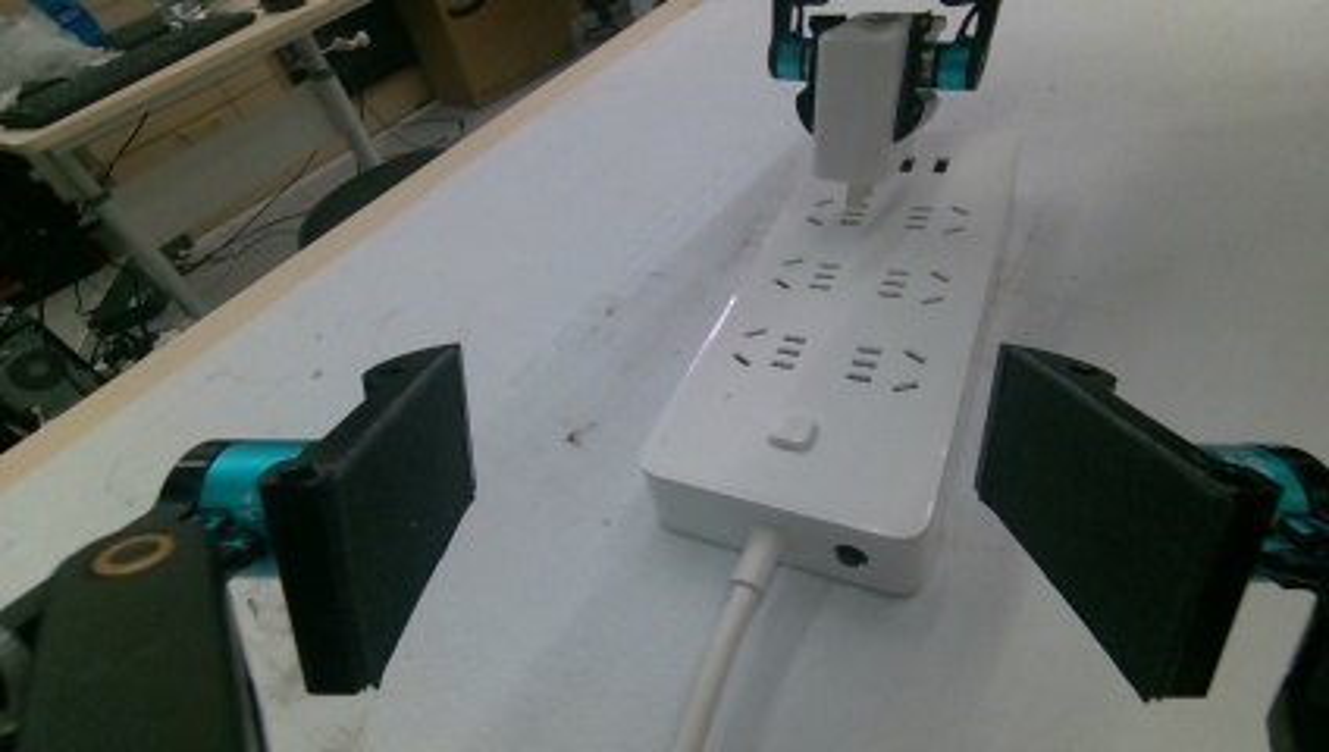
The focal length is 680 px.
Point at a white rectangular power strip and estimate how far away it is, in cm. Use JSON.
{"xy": [800, 437], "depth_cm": 20.0}
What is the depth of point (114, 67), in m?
1.15
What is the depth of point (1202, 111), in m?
0.33
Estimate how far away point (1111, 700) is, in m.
0.16
